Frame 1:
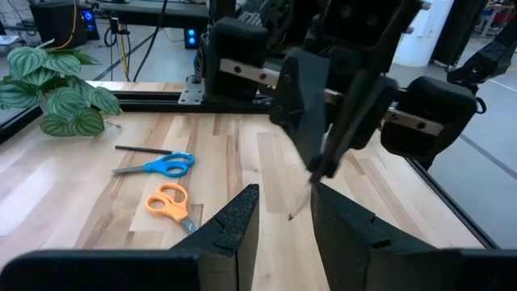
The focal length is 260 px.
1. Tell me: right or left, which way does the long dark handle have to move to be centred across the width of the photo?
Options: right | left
right
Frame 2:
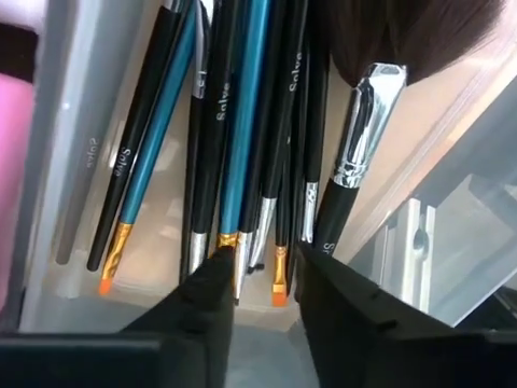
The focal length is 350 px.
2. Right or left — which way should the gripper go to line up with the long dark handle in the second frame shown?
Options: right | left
right
